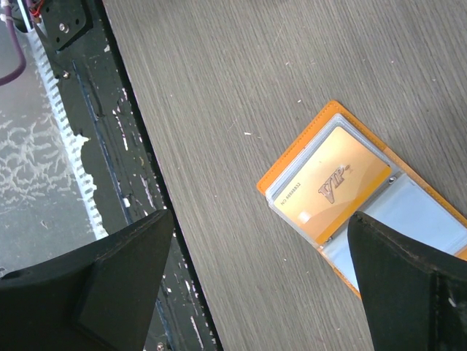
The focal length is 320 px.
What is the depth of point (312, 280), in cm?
28.6
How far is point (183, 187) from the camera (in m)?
0.34
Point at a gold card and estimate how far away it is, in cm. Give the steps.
Position in the image: (344, 172)
Opposite edges: (297, 225), (366, 147)
Span in pixels = √((366 − 297)² + (225 − 147)²) = 104 px
True span ≈ 8.5 cm
Distance from the camera = focal length × true span ÷ span in pixels = 320 × 8.5 ÷ 104 = 26.2 cm
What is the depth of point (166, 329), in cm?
36.7
